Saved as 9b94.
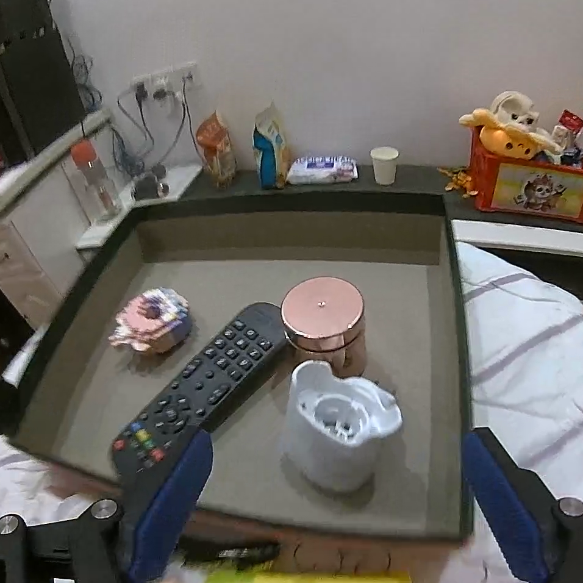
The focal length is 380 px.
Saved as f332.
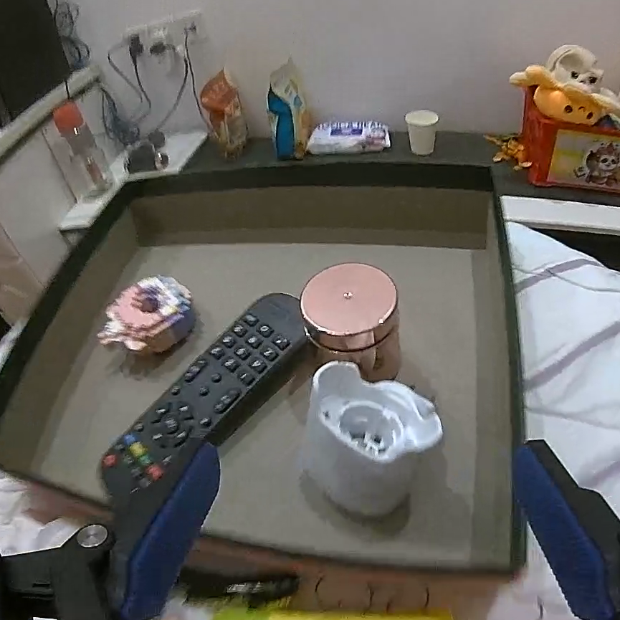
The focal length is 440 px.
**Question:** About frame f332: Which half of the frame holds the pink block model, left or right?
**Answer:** left

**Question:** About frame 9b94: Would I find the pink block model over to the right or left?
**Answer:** left

